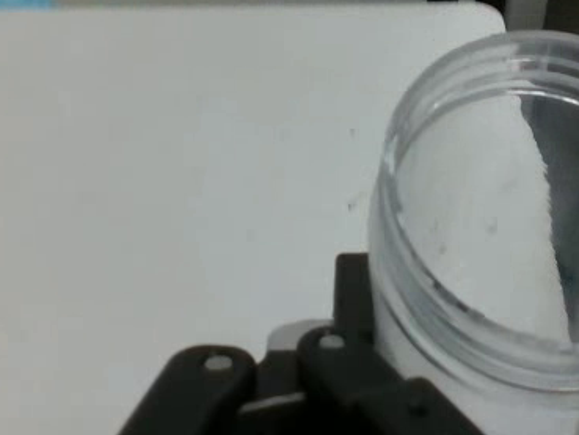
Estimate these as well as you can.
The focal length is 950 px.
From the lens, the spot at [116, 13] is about 89 cm away.
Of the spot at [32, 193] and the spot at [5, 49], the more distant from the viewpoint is the spot at [5, 49].
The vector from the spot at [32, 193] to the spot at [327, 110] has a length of 24 cm.
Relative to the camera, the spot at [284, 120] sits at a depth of 78 cm.
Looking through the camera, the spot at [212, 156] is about 75 cm away.
